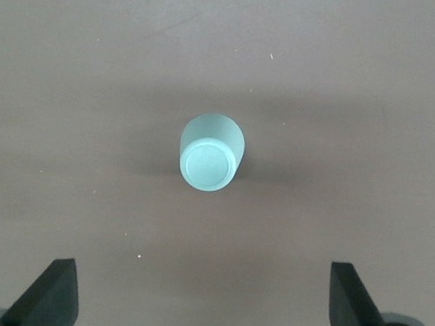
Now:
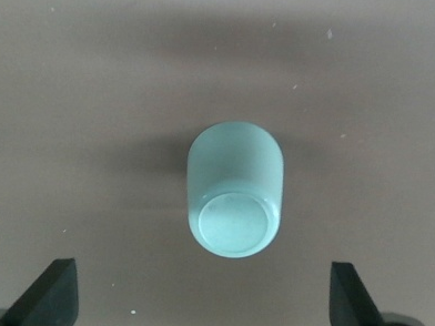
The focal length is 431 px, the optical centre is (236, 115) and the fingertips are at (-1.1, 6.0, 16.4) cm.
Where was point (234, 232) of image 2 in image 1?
[207, 171]
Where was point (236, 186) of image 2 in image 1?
[209, 141]
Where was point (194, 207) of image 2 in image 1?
[183, 155]
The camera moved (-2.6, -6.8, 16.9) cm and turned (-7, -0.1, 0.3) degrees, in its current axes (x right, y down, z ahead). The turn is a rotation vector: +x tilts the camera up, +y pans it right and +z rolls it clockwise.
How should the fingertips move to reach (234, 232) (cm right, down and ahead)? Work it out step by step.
Same point in image 1: (207, 171)
Lens distortion: small
Without the rotation = (207, 171) rotated by (7, 0.1, -0.3) degrees = (208, 118)
Parallax in y = 118 − 232 = -114 px
Pixels from centre = 118 − 115 = 3 px
Depth = (focal length × move down − pixels from centre × move ahead) ÷ parallax = (431 × (-6.8) − 3 × 16.9) ÷ (-114) = (-2930.8 − 50.7) ÷ (-114) = -2981.5 ÷ (-114) = 26.2 cm
Right of the camera = (x − centre x) × depth ÷ focal length = (234 − 236) × 26.2 ÷ 431 = -0.1 cm
Down from the camera = (y − centre y) × depth ÷ focal length = (232 − 115) × 26.2 ÷ 431 = 7.1 cm
Offset = (right, down, depth) − fingertips = (-0.1, 7.1, 26.2) − (-1.1, 6.0, 16.4) = (1.0, 1.1, 9.8) cm
If I closed now, would that point be between the fingertips? no
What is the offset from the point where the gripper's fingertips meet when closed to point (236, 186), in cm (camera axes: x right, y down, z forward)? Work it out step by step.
Same point in image 1: (209, 141)
Lens distortion: small
Without the rotation = (209, 141) rotated by (7, 0.1, -0.3) degrees = (210, 88)
Parallax in y = 88 − 186 = -98 px
Pixels from centre = 88 − 115 = -27 px
Depth = (focal length × move down − pixels from centre × move ahead) ÷ parallax = (431 × (-6.8) − (-27) × 16.9) ÷ (-98) = (-2930.8 − (-456.3)) ÷ (-98) = -2474.5 ÷ (-98) = 25.2 cm
Right of the camera = (x − centre x) × depth ÷ focal length = (236 − 236) × 25.2 ÷ 431 = 0.0 cm
Down from the camera = (y − centre y) × depth ÷ focal length = (186 − 115) × 25.2 ÷ 431 = 4.2 cm
Offset = (right, down, depth) − fingertips = (0.0, 4.2, 25.2) − (-1.1, 6.0, 16.4) = (1.1, -1.8, 8.8) cm
If I closed now, would that point be between the fingertips? no
